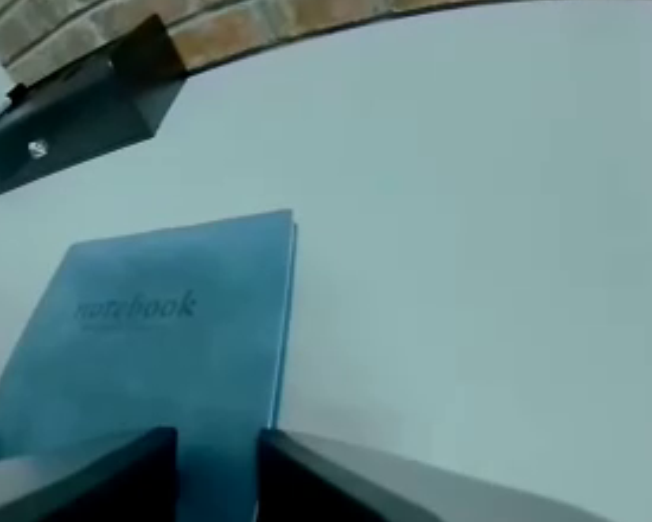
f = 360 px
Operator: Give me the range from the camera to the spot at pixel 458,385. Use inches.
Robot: Around 4.5 inches.
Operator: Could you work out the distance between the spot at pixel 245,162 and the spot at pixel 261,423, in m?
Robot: The distance is about 0.162 metres.
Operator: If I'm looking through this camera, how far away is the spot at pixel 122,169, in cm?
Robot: Roughly 26.1 centimetres from the viewpoint.
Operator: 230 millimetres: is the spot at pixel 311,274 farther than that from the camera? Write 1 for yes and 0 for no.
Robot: 0
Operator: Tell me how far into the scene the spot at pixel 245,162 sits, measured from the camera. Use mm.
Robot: Roughly 222 millimetres from the viewpoint.
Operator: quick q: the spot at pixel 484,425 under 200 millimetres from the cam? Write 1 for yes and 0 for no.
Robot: 1
